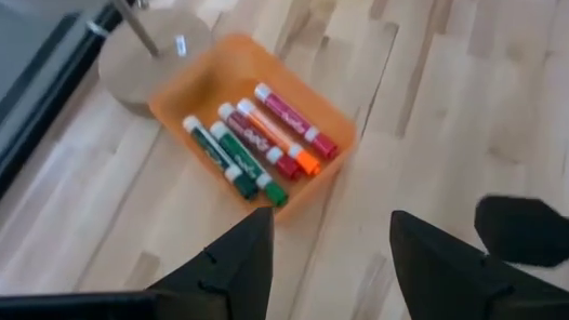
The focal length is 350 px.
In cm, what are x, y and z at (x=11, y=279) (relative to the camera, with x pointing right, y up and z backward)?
(-28.2, -12.4, -37.4)

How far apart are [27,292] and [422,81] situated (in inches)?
19.08

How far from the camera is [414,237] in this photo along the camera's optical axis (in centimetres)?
8.5

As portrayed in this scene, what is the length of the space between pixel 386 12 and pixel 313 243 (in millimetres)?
312

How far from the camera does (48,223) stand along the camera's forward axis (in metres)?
0.393

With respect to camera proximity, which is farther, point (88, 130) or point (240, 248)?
point (88, 130)

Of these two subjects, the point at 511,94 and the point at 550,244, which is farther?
the point at 511,94

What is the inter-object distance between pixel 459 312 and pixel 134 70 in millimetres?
428

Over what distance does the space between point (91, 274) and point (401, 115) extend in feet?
1.226

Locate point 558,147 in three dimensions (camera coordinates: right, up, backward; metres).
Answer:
(0.296, 0.013, -0.359)

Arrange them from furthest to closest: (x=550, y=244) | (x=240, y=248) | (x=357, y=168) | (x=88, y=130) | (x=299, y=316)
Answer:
1. (x=88, y=130)
2. (x=357, y=168)
3. (x=299, y=316)
4. (x=550, y=244)
5. (x=240, y=248)

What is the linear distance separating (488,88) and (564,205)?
15.0 centimetres

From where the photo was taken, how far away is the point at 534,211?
20.1cm

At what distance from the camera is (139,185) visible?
39.8 cm

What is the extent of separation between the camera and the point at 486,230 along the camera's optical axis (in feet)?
0.686

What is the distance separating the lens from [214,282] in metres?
0.063

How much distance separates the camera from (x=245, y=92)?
0.423m

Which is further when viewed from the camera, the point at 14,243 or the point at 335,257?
the point at 14,243

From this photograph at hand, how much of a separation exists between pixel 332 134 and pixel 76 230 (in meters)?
0.294

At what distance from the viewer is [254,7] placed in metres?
0.477

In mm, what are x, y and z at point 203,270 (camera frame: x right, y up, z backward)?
(-15, -21, -67)

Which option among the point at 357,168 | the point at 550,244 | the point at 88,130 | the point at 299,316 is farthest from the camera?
the point at 88,130

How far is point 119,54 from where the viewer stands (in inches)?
16.81
